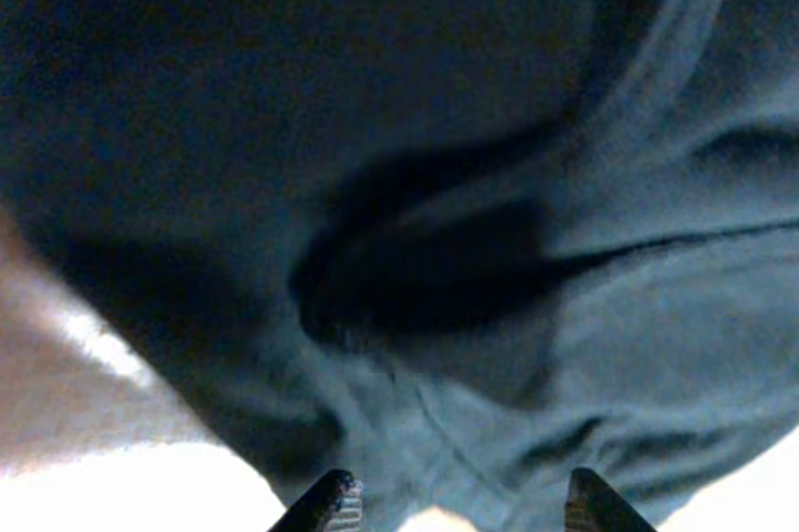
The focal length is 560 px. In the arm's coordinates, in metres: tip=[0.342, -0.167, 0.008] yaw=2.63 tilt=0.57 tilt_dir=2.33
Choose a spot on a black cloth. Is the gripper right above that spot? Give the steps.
Black cloth: pixel (502, 235)
Spot straight below the gripper: (414, 451)
Gap right in the picture ≈ 0.017 m
Gap up in the picture ≈ 0.042 m
Picture right, in the arm's axes = (cos(yaw), sin(yaw)) = (cos(2.63), sin(2.63)) = (-0.872, 0.490)
Picture up, in the arm's axes = (-sin(yaw), cos(yaw)) = (-0.490, -0.872)
Move = gap right × picture right + gap up × picture up = 0.017 × (-0.872, 0.490) + 0.042 × (-0.490, -0.872) = (-0.035, -0.028) m
Goal = tip + move = (0.342, -0.167) + (-0.035, -0.028) = (0.307, -0.195) m
Distance to move = √((-0.035)² + (-0.028)²) = 0.045 m
Lined up (within 0.02 m)? 0.045 ≥ 0.02, so no
